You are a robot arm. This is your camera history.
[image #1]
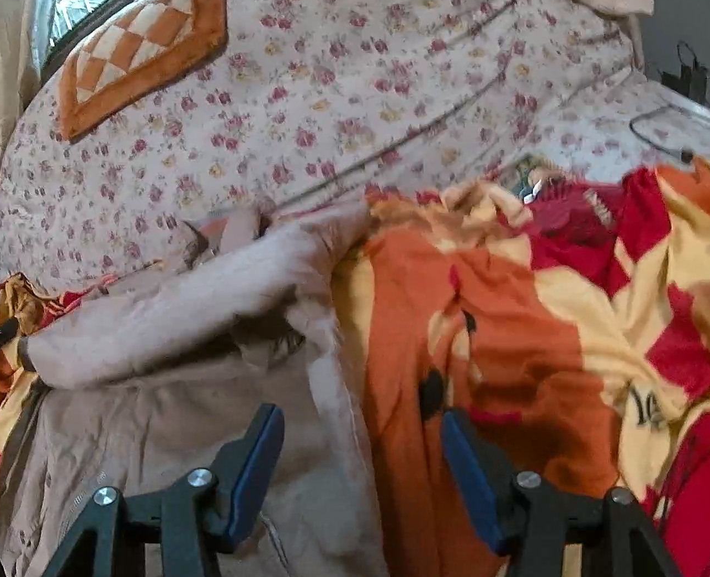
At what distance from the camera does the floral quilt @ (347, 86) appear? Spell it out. Forty-three centimetres
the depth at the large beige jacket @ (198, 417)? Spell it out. Twenty centimetres
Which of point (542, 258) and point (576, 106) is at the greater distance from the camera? Point (576, 106)
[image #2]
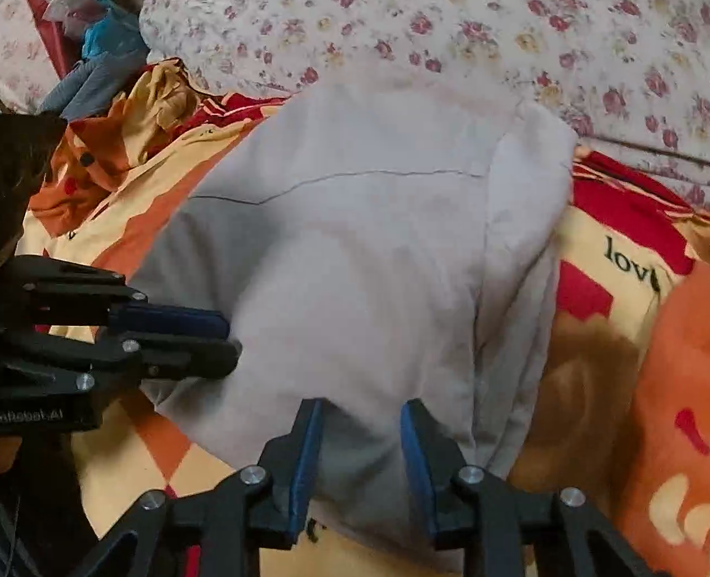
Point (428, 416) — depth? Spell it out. Ten centimetres
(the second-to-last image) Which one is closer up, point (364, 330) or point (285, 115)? Point (364, 330)
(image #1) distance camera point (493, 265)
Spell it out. Twenty-four centimetres
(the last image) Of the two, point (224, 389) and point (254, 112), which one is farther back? Point (254, 112)
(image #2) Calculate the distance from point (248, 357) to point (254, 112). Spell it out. Forty-one centimetres
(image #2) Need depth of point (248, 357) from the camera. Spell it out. Thirteen centimetres
